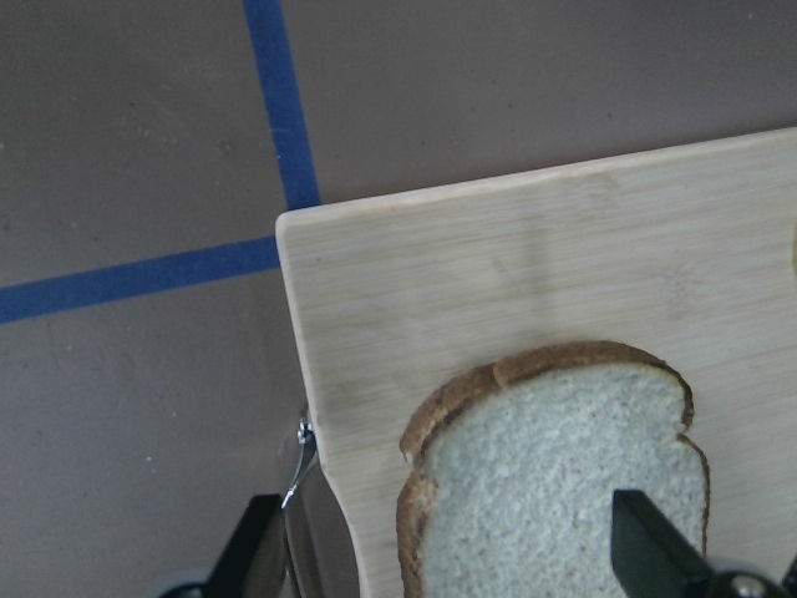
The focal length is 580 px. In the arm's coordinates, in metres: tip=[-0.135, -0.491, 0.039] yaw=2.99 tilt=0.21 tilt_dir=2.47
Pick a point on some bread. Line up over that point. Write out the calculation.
Bread: pixel (521, 449)
Where the gripper would land: (433, 488)
Error right in the image ≈ 0.028 m
Error up in the image ≈ 0.009 m
Image right, in the arm's axes = (cos(yaw), sin(yaw)) = (cos(2.99), sin(2.99)) = (-0.989, 0.151)
Image up, in the arm's axes = (-sin(yaw), cos(yaw)) = (-0.151, -0.989)
Move = error right * image right + error up * image up = 0.028 * (-0.989, 0.151) + 0.009 * (-0.151, -0.989) = (-0.029, -0.005) m
Goal = tip + move = (-0.135, -0.491) + (-0.029, -0.005) = (-0.164, -0.496) m
Distance to move = sqrt((-0.029)^2 + (-0.005)^2) = 0.029 m
Lined up to begin with (within 0.02 m)? 0.029 >= 0.02, so no
